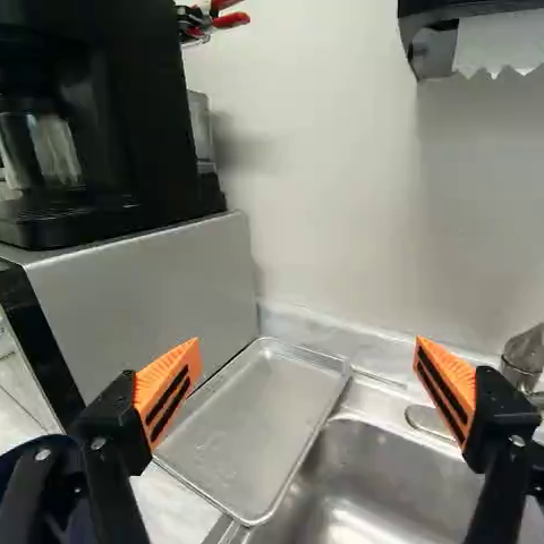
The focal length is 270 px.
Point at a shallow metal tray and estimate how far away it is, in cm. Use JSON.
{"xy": [261, 425], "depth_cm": 46.9}
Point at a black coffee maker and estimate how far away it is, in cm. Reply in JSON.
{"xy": [57, 125], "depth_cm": 38.3}
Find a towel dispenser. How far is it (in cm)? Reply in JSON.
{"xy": [543, 40], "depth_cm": 20.0}
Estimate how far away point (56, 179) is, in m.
0.415
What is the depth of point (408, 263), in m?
0.497
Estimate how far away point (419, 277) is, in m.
0.497
